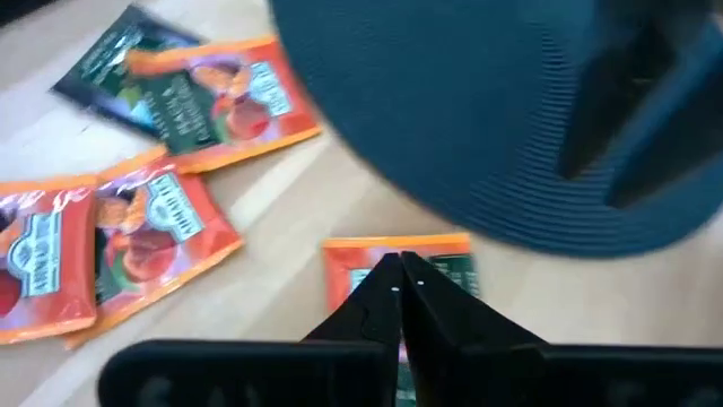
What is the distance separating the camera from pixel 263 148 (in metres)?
0.18

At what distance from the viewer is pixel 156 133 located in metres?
0.17

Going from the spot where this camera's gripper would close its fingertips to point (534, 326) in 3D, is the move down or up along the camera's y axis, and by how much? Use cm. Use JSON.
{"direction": "down", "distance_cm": 4.1}

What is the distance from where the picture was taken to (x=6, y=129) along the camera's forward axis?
0.16m

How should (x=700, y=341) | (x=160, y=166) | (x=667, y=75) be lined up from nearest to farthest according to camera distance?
(x=667, y=75) → (x=160, y=166) → (x=700, y=341)

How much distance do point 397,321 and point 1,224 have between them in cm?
17.0

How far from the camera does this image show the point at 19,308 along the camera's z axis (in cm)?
13.6

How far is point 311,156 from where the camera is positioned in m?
0.19

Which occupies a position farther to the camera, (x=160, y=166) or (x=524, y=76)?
(x=524, y=76)

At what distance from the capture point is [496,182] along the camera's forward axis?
0.679ft

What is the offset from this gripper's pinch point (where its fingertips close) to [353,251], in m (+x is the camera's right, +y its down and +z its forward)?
(-0.016, 0.002, 0.068)

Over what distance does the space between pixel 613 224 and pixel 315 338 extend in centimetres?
22.0

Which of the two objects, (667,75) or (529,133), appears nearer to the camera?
(667,75)

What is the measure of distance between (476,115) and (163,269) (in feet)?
0.61

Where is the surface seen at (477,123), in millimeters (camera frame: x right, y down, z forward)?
(67, -50, 218)

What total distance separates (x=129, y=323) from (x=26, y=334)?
3.2cm

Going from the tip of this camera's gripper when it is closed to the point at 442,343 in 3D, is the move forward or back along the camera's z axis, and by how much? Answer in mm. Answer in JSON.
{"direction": "back", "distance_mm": 41}

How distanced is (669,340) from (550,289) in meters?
0.07

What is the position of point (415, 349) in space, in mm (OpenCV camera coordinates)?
(12, 33, 85)

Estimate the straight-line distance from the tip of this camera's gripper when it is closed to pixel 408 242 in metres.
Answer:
0.08

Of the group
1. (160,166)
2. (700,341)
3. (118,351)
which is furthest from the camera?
(700,341)

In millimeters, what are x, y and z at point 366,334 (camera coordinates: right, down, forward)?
(0, 21, 61)

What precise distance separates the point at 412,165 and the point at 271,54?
0.10 m

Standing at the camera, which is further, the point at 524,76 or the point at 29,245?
the point at 524,76

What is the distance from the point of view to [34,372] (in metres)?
0.14

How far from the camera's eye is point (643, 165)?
105 mm

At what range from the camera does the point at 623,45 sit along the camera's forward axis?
0.11 meters
